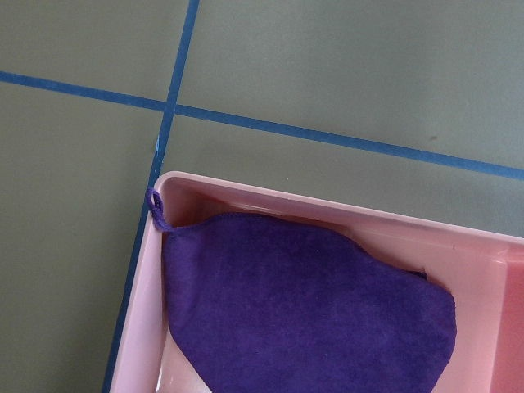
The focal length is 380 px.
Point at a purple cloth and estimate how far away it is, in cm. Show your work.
Pixel: (281, 306)
Edge pixels: (165, 288), (452, 349)
Span in the image = √((452 - 165)² + (349 - 288)²) = 293 px
Real span ≈ 26.1 cm
Depth = focal length · real span / span in the image = 380 · 26.1 / 293 = 33.8 cm
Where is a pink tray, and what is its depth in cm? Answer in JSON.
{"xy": [477, 264], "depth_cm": 36.2}
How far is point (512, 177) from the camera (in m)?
0.373
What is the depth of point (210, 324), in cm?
35.0
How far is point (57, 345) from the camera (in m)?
0.361
